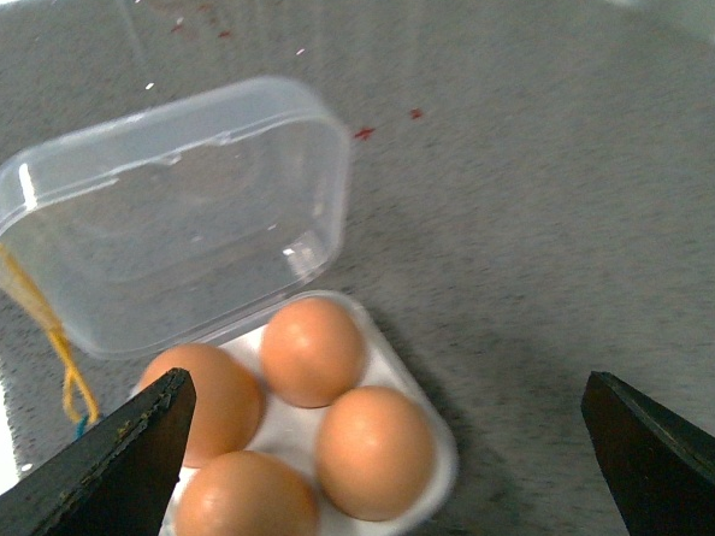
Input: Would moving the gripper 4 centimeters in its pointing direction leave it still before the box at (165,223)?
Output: Yes.
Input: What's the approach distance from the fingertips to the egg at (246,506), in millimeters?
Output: ~8 millimeters.
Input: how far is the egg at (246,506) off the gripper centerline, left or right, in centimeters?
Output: 3.5 centimeters to the left.
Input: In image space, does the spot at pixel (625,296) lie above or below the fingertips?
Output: Above.
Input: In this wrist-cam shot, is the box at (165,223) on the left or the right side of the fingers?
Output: Left.
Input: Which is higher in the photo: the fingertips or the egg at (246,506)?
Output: The fingertips.
